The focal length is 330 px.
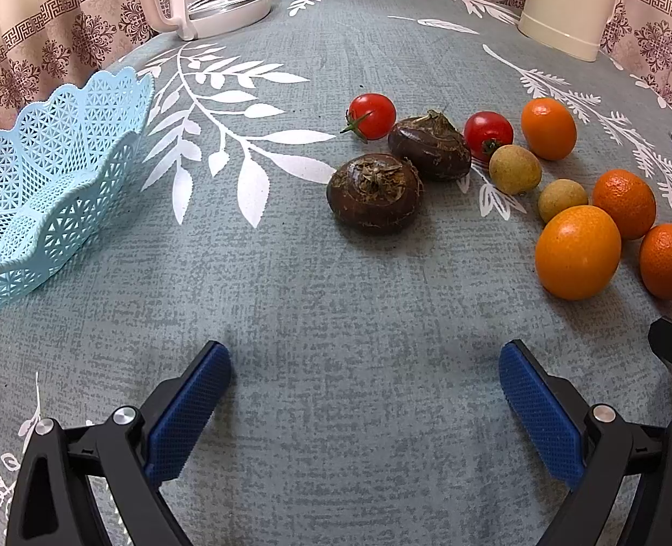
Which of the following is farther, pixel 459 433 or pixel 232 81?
pixel 232 81

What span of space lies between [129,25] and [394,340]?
0.725 m

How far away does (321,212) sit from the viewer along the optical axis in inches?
5.96

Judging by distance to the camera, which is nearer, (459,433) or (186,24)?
(459,433)

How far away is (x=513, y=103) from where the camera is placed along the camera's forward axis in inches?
7.89

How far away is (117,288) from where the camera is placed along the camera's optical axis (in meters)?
0.133

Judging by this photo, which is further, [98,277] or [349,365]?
[98,277]

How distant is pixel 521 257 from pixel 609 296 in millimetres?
49

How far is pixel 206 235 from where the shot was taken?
0.147 meters

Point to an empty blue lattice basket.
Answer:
(36,199)

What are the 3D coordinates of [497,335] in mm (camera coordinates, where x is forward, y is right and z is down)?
(112, 59, 24)

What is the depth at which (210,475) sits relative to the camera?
9.3cm

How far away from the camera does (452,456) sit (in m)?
0.091

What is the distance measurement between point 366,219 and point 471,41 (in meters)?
0.282

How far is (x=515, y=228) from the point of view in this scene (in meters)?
0.141

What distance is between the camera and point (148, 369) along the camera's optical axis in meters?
0.113

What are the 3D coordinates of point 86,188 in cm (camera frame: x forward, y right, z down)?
(10.1, -9.9, -3.1)

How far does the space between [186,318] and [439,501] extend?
0.113 meters
